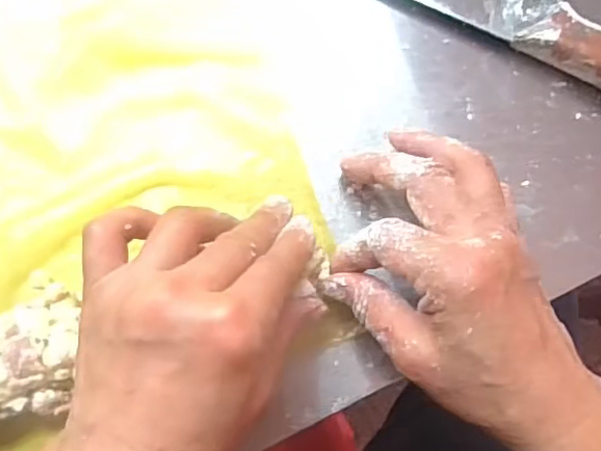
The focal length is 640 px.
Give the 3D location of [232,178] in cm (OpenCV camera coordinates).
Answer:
(-3.4, -2.3, 33.1)

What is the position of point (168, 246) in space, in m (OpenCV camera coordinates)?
(-0.052, 0.009, 0.264)

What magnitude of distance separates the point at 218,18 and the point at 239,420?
21.2cm

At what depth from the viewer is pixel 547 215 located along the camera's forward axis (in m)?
0.342

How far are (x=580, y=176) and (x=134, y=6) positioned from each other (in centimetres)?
25.0

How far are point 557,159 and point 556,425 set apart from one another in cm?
15.3

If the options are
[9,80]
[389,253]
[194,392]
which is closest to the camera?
[194,392]

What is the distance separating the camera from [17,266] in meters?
0.314

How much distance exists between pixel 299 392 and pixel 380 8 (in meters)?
0.207

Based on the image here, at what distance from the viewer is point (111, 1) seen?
337 mm

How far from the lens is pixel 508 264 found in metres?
0.253

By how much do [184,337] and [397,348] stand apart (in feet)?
0.303

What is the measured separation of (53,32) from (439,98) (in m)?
0.200

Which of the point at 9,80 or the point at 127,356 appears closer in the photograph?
the point at 127,356

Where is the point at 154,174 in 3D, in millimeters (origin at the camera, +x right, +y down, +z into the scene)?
(-72, -25, 328)

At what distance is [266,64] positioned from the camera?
356 mm

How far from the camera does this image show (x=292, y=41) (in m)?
0.355

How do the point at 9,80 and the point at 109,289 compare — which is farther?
the point at 9,80

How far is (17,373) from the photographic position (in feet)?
0.933

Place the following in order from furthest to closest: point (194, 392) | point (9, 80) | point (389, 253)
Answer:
1. point (9, 80)
2. point (389, 253)
3. point (194, 392)

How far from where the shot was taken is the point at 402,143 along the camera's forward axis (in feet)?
1.017

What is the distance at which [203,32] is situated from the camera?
1.141 ft

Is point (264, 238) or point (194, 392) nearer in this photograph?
point (194, 392)
